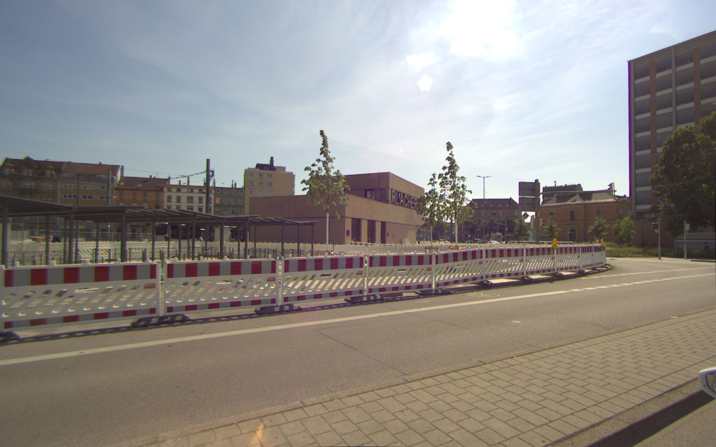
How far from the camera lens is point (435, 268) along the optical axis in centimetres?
1720

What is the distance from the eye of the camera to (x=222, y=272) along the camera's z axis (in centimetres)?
710

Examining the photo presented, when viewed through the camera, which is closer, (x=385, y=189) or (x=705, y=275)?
(x=705, y=275)

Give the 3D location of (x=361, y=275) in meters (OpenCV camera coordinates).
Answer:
(0.05, 1.78, 13.82)

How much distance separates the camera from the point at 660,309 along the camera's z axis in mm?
6916

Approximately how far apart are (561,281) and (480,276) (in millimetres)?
2869

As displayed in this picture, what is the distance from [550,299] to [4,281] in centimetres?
1002

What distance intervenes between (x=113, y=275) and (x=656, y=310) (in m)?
9.86

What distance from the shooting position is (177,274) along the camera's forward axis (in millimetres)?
6757

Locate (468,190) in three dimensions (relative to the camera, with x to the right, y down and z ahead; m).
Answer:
(5.16, -1.66, 17.52)

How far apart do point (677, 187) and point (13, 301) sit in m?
62.4

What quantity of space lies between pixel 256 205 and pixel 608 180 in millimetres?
30682

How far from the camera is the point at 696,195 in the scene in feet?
146

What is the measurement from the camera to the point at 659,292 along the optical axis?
9.09m

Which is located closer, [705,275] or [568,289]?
[568,289]

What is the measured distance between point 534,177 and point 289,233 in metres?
20.3

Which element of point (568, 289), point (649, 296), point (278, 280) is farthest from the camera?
point (278, 280)

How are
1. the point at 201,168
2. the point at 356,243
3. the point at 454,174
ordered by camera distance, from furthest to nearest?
the point at 201,168
the point at 356,243
the point at 454,174

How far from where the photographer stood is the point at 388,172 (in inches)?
1406

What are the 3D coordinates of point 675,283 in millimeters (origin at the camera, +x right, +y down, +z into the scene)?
(9386, 1636, 10946)

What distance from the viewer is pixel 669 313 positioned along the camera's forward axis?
19.9 ft

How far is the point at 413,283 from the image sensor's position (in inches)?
382

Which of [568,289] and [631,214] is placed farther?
[631,214]
